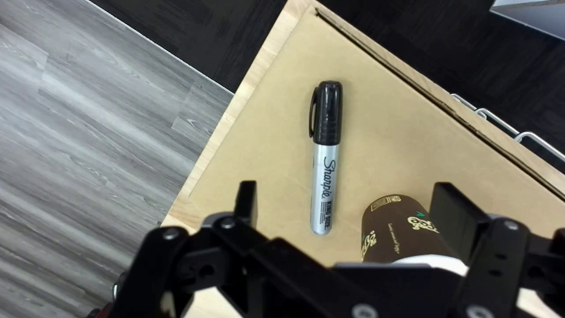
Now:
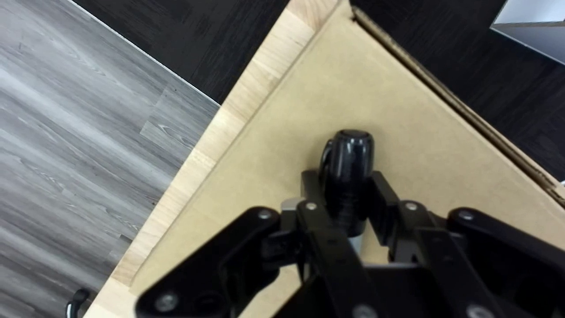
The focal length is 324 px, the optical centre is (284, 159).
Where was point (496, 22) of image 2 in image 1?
[495, 5]
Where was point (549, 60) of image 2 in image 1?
[550, 37]
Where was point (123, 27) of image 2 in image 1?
[153, 33]
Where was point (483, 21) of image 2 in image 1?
[482, 5]
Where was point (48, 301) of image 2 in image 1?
[97, 284]
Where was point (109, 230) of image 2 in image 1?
[148, 217]
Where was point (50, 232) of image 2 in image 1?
[96, 220]
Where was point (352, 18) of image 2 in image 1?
[316, 14]
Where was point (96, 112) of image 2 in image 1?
[133, 111]
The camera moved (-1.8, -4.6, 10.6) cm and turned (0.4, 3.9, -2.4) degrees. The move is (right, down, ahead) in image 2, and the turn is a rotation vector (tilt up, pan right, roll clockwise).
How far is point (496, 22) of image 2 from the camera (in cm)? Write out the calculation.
Same point in image 1: (495, 5)
Lens distortion: small
Corrected for the turn = (495, 5) rotated by (-0.4, -3.9, 2.4) degrees = (470, 22)
Shift in x = 470 - 496 = -26 px
Pixels from centre = 470 - 284 = 186 px
Depth = (focal length * move right - pixels from centre * move ahead) / shift = (324 * (-1.8) - 186 * 10.6) / (-26) = (-583.2 - 1971.6) / (-26) = -2554.8 / (-26) = 98.3 cm
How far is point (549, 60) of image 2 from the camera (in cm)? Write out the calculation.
Same point in image 1: (550, 37)
Lens distortion: small
Corrected for the turn = (550, 37) rotated by (-0.4, -3.9, 2.4) degrees = (519, 56)
Shift in x = 519 - 549 = -30 px
Pixels from centre = 519 - 284 = 235 px
Depth = (focal length * move right - pixels from centre * move ahead) / shift = (324 * (-1.8) - 235 * 10.6) / (-30) = (-583.2 - 2491) / (-30) = -3074.2 / (-30) = 102.5 cm
